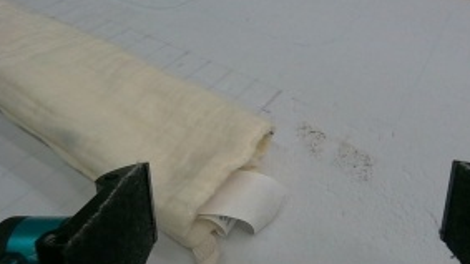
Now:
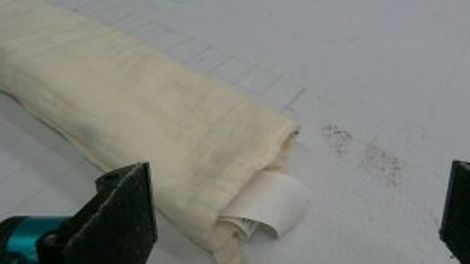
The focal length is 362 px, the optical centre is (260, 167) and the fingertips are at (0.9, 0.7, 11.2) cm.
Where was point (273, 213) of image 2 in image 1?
[249, 210]
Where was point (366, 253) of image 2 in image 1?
[338, 245]
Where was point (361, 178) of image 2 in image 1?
[334, 175]
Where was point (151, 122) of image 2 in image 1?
[131, 126]
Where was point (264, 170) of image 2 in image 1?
[240, 169]
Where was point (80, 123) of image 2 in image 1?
[61, 129]
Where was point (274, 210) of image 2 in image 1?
[251, 207]
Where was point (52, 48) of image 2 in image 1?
[33, 57]
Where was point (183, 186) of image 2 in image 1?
[162, 186]
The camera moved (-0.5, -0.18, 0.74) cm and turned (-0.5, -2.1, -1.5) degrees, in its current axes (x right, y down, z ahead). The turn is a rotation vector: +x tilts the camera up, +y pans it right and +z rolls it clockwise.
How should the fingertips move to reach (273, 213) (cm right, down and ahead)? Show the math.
Same point in image 1: (249, 210)
Lens distortion: small
With the camera's turn undone = (249, 210) rotated by (0.5, 2.1, 1.5) degrees = (261, 207)
Disparity in x = 261 − 273 = -12 px
Pixels from centre = 261 − 260 = 1 px
Depth = (focal length × move right − pixels from centre × move ahead) ÷ disparity = (362 × (-0.5) − 1 × 0.74) ÷ (-12) = (-181 − 0.74) ÷ (-12) = -181.74 ÷ (-12) = 15.1 cm
Right of the camera = (x − centre x) × depth ÷ focal length = (273 − 260) × 15.1 ÷ 362 = 0.5 cm
Down from the camera = (y − centre y) × depth ÷ focal length = (213 − 167) × 15.1 ÷ 362 = 1.9 cm
From the fingertips = (right, down, depth) − fingertips = (0.5, 1.9, 15.1) − (0.9, 0.7, 11.2) = (-0.4, 1.2, 3.9) cm
Would the fingertips close on that exact spot? no
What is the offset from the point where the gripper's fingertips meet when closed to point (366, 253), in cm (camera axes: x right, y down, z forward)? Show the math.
Same point in image 1: (338, 245)
Lens distortion: small
With the camera's turn undone = (338, 245) rotated by (0.5, 2.1, 1.5) degrees = (350, 245)
Disparity in x = 350 − 366 = -16 px
Pixels from centre = 350 − 260 = 90 px
Depth = (focal length × move right − pixels from centre × move ahead) ÷ disparity = (362 × (-0.5) − 90 × 0.74) ÷ (-16) = (-181 − 66.6) ÷ (-16) = -247.6 ÷ (-16) = 15.5 cm
Right of the camera = (x − centre x) × depth ÷ focal length = (366 − 260) × 15.5 ÷ 362 = 4.5 cm
Down from the camera = (y − centre y) × depth ÷ focal length = (253 − 167) × 15.5 ÷ 362 = 3.7 cm
From the fingertips = (right, down, depth) − fingertips = (4.5, 3.7, 15.5) − (0.9, 0.7, 11.2) = (3.6, 3.0, 4.3) cm
Would the fingertips close on that exact spot? no
